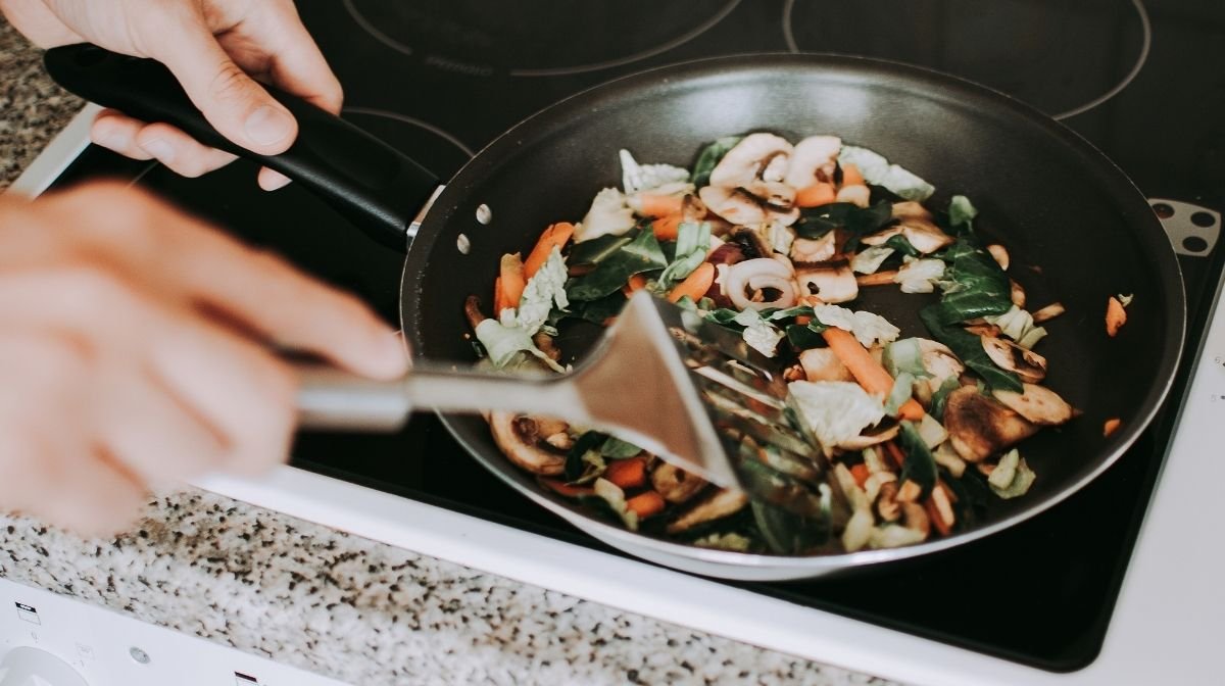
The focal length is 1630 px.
A gripper closing on the sliced mushroom located at (982, 424) needs an opening of about 23 mm.
The camera depth at the metal spatula located at (621, 398) is 510 mm.
The real width of the green leafy vegetable located at (844, 221) is roughly 19 mm.
Comparing the sliced mushroom located at (982, 424) and the frying pan located at (784, 98), the smaller distance from the camera belongs to the sliced mushroom.
